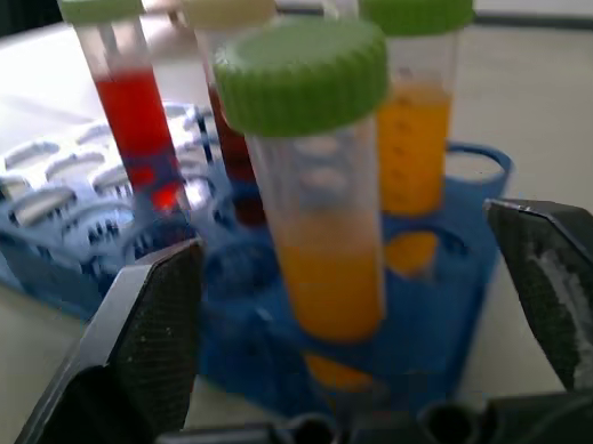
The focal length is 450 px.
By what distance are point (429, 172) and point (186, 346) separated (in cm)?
10.8

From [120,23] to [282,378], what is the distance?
163 mm

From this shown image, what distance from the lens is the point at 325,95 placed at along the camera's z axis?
3.17 inches

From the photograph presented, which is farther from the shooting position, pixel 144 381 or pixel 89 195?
pixel 89 195

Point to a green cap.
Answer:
(302, 78)

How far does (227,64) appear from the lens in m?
0.084

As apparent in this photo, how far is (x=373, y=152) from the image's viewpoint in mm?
99

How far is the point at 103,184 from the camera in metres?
0.210

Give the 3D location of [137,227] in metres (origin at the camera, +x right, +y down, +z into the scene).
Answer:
(-0.061, 0.002, 0.172)

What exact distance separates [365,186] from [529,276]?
3.7cm

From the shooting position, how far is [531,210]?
0.273 feet

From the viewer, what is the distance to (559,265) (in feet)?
0.246

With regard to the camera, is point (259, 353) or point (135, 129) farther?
point (135, 129)

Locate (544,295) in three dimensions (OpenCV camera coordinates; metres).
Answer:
(0.044, 0.013, 0.080)

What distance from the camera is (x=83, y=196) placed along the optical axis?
196mm

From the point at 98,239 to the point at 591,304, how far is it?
0.158 metres

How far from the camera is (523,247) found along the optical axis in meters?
0.087

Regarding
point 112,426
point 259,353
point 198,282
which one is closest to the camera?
point 112,426
